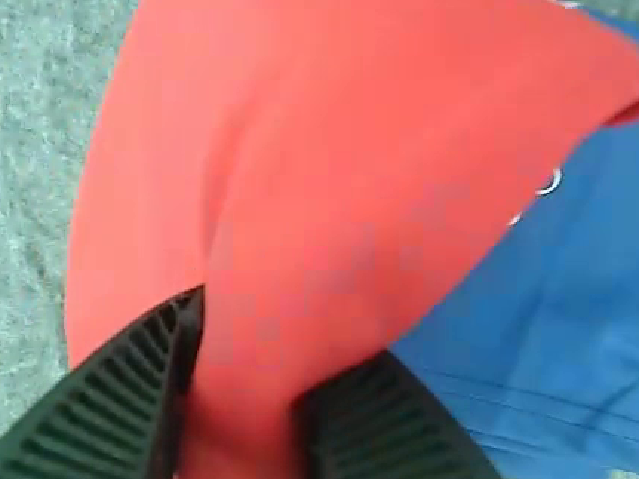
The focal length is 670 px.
Say the depth of the spot at column 58, row 273. 25.5 centimetres
More than 50 centimetres between the camera and the spot at column 478, row 326? Reply YES or NO. NO
How far is the folded blue shirt located at column 607, row 304 from the spot at column 478, row 326? 4.4 centimetres
For the folded blue shirt located at column 607, row 304 and the spot at column 306, row 374, whose distance to the camera is larger? The folded blue shirt located at column 607, row 304
